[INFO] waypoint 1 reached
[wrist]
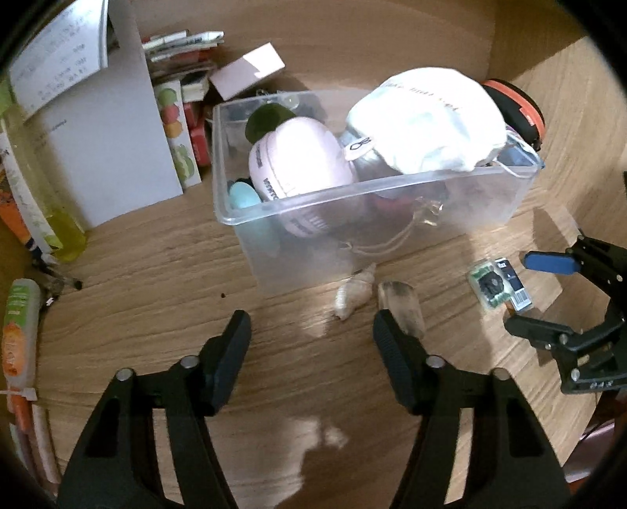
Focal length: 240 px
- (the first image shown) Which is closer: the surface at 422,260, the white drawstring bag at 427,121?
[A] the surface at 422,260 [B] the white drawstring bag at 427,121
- B
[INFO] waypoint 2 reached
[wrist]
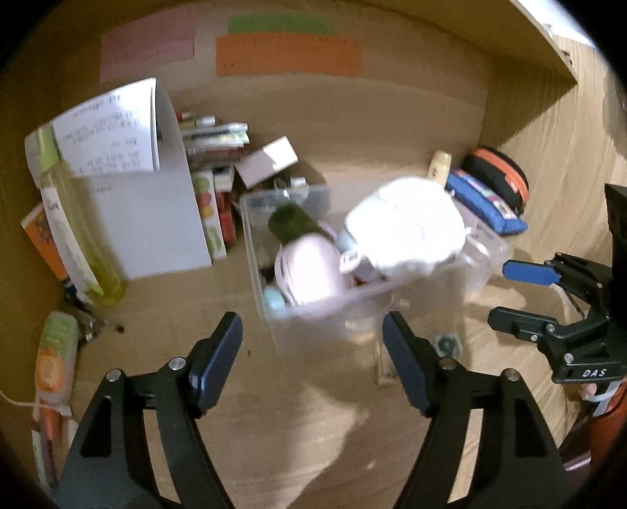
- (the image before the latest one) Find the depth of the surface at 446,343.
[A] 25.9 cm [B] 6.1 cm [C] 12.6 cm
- C
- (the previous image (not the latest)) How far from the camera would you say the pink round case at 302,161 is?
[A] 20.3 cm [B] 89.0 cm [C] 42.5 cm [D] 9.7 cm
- D
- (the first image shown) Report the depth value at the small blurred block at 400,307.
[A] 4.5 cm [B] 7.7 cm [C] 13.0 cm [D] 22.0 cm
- C
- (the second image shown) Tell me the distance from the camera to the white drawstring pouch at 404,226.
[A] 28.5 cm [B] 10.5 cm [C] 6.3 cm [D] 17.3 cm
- D
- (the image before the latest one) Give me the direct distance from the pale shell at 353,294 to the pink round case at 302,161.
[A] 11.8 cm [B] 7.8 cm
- B
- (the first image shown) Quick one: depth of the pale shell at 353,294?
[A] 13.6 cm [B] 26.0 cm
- A
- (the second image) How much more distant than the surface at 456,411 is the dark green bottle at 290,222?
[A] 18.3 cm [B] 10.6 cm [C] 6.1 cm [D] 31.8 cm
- A
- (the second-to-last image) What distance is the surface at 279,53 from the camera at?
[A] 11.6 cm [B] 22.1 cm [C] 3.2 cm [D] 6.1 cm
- B
